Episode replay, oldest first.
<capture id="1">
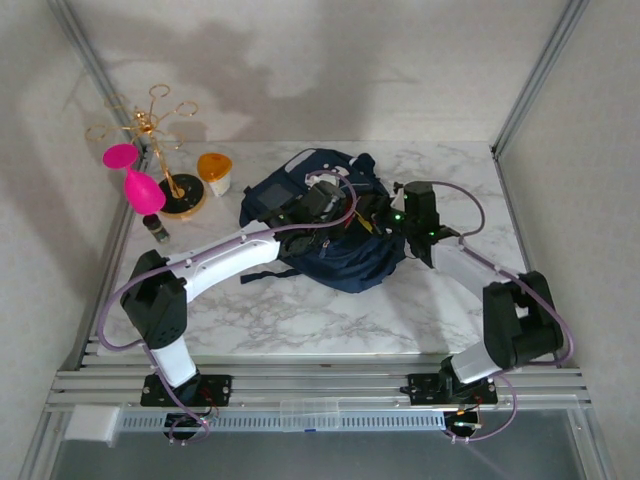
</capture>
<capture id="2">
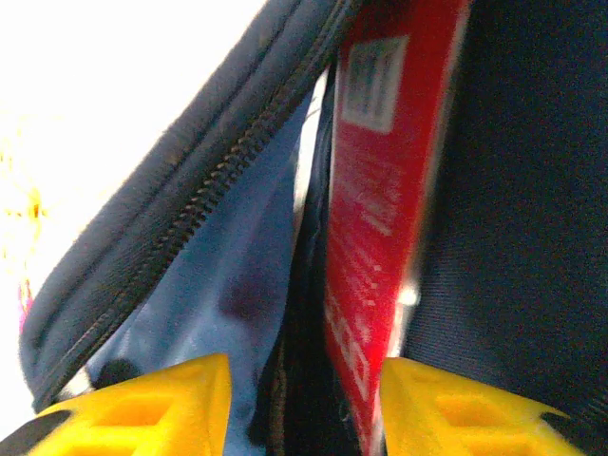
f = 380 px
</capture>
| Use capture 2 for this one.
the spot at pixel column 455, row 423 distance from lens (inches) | 3 |
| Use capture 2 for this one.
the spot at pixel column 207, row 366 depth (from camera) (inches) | 3 |
